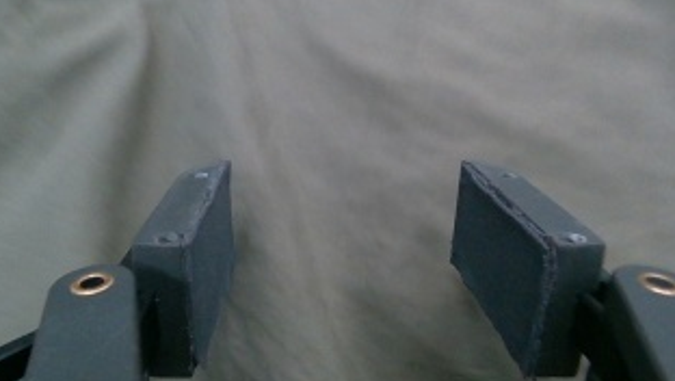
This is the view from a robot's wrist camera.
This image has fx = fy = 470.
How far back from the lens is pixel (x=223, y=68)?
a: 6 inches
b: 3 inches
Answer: a: 6 inches
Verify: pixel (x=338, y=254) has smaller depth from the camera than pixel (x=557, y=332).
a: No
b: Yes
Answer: a: No
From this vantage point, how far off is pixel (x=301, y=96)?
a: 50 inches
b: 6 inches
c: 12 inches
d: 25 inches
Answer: b: 6 inches
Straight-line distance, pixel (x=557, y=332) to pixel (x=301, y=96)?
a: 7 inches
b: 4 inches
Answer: b: 4 inches
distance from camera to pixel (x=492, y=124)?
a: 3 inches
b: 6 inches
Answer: b: 6 inches
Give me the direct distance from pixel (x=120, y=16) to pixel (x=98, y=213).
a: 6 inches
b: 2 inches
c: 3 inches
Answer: c: 3 inches
